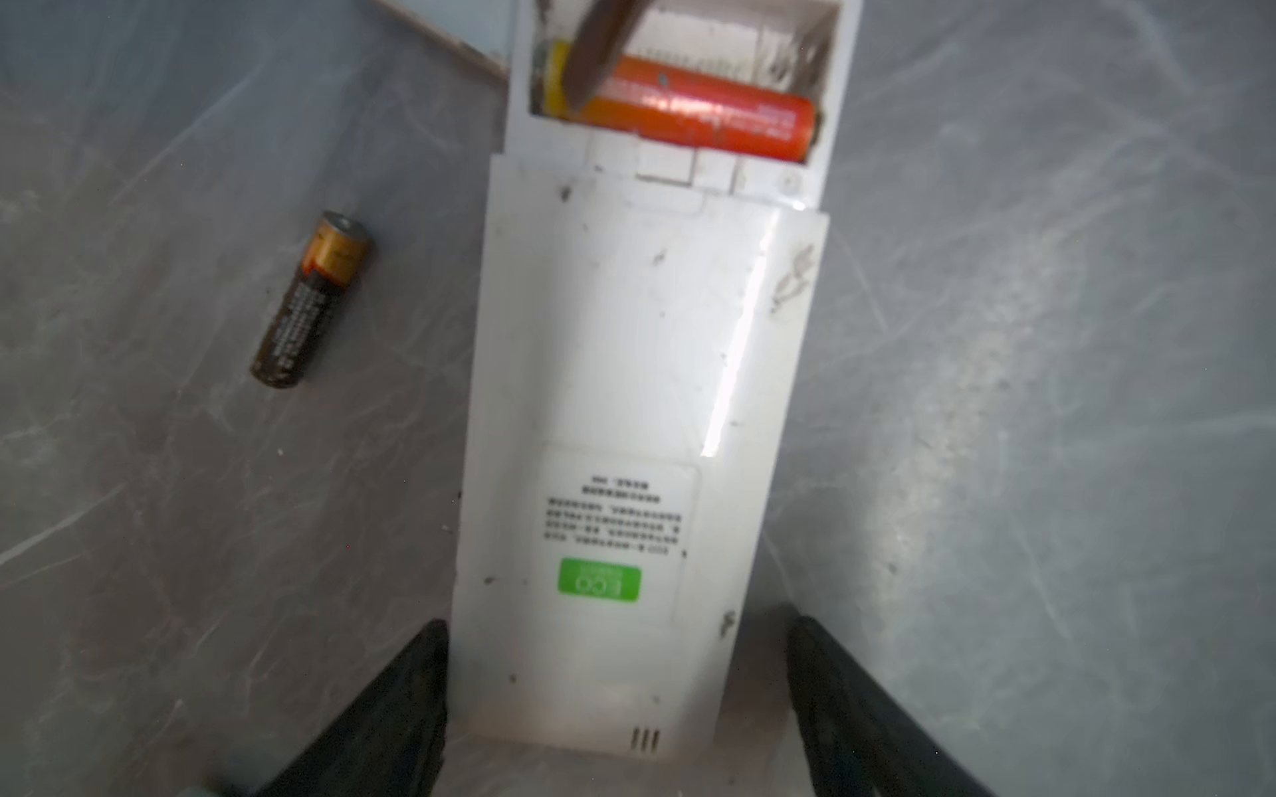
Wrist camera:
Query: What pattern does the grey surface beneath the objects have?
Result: Marble-like pale veins
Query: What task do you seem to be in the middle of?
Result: I seem to be changing the batteries in a white remote control.
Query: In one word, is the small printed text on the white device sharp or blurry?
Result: Blurry
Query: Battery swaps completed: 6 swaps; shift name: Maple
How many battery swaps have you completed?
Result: I have completed 6 swaps.
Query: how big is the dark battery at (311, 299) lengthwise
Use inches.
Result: 1.8 inches
